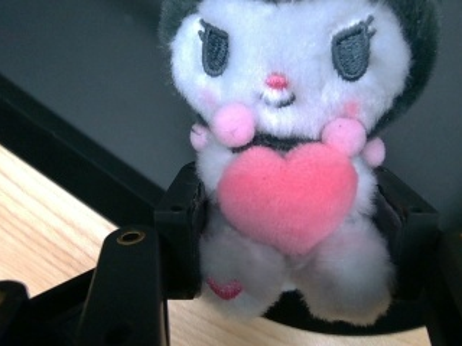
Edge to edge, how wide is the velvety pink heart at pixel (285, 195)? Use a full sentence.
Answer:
In reality, the velvety pink heart at pixel (285, 195) is 28mm wide.
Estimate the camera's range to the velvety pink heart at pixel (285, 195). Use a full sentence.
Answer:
Along the camera's viewing axis, the velvety pink heart at pixel (285, 195) is 65mm out.
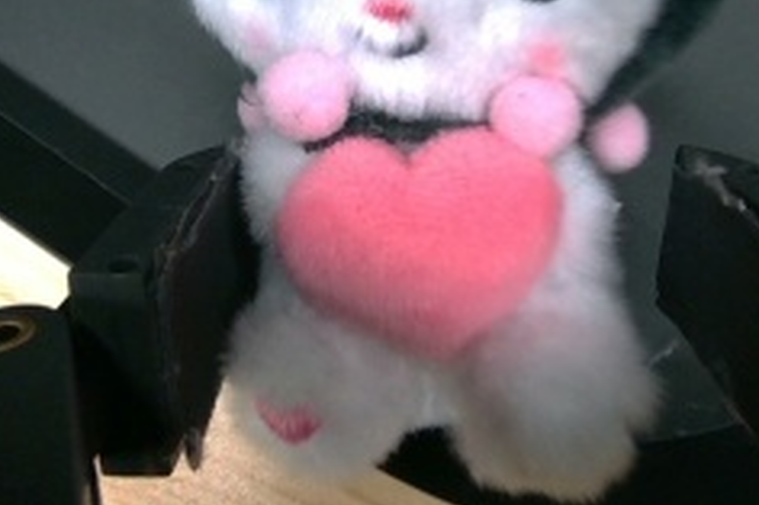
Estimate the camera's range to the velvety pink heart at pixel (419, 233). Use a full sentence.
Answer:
Along the camera's viewing axis, the velvety pink heart at pixel (419, 233) is 79mm out.
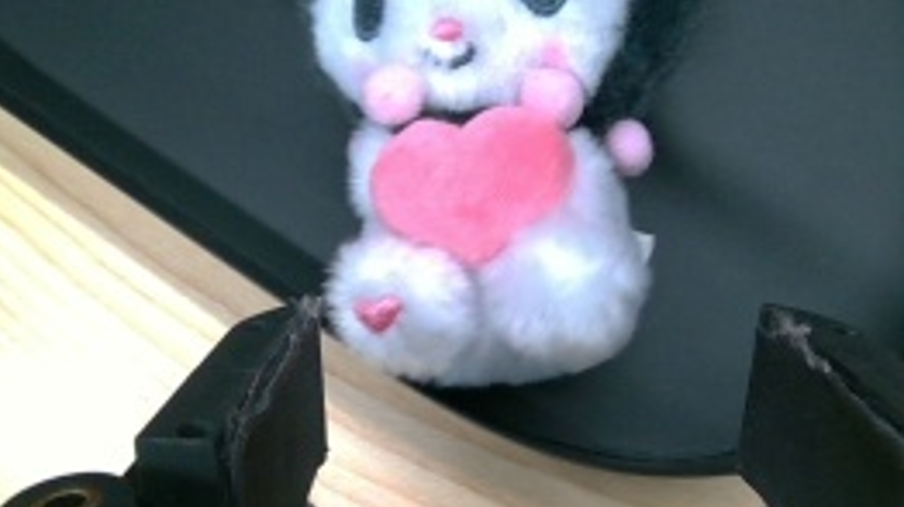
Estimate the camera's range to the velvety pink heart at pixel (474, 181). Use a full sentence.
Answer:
Along the camera's viewing axis, the velvety pink heart at pixel (474, 181) is 116mm out.
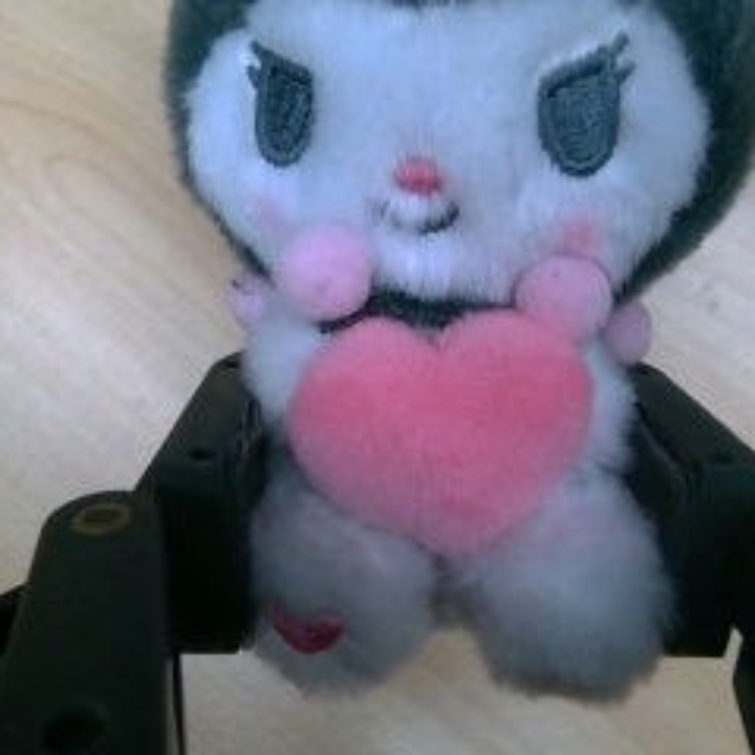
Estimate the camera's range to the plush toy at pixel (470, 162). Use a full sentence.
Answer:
Along the camera's viewing axis, the plush toy at pixel (470, 162) is 65mm out.
